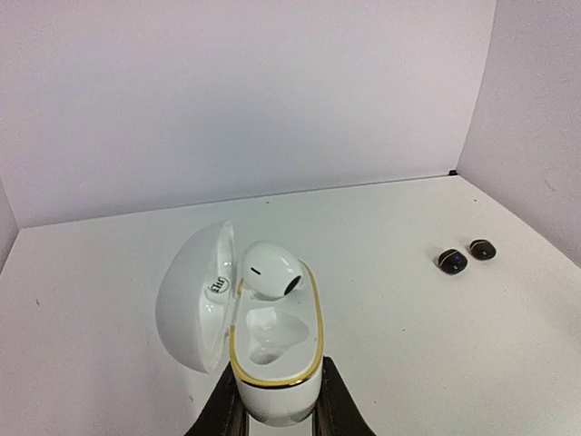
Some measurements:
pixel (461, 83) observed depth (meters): 0.679
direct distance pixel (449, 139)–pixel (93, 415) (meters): 0.960
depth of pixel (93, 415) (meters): 0.222
